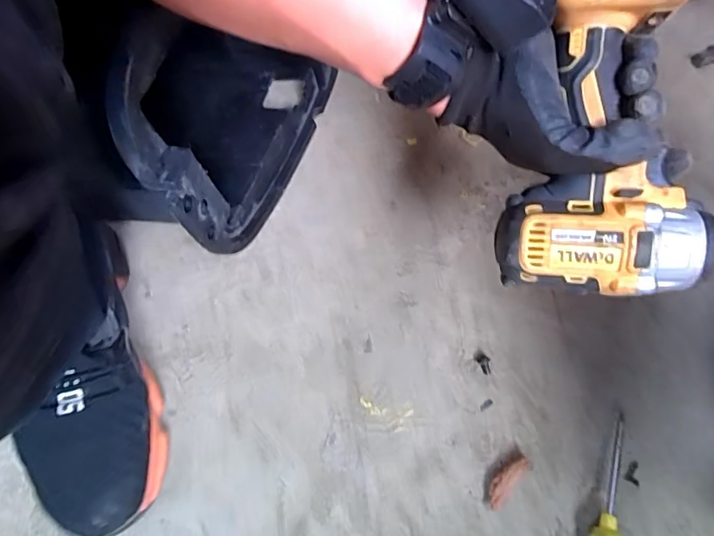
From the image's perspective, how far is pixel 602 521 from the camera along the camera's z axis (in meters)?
0.39

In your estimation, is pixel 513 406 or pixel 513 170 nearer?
pixel 513 406

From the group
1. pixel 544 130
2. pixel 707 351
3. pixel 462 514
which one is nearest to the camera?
pixel 544 130

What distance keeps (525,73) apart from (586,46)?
0.139 ft

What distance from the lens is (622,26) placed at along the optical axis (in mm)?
284

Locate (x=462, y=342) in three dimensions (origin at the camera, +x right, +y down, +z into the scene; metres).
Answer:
(0.100, 0.070, 0.455)

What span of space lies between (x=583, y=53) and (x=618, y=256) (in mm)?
122

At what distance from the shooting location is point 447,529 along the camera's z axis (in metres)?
0.40

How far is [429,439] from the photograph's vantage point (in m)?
0.42

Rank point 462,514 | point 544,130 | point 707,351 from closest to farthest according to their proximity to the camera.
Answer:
point 544,130 < point 462,514 < point 707,351

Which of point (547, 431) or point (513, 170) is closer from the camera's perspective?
point (547, 431)

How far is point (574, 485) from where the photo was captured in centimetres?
41.3

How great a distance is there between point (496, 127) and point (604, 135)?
0.06m

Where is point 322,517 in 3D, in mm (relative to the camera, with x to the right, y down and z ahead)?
(-29, 208, 400)

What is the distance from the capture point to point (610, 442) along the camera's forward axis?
16.72 inches

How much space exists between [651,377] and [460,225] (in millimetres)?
228

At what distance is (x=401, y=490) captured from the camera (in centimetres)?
41.0

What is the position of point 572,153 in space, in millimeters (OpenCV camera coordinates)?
(122, -65, 272)

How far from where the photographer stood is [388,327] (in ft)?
1.50

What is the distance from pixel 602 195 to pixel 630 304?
0.23 m

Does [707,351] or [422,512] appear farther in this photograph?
[707,351]

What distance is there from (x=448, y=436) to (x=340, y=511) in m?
0.11

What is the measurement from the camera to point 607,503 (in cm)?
40.4
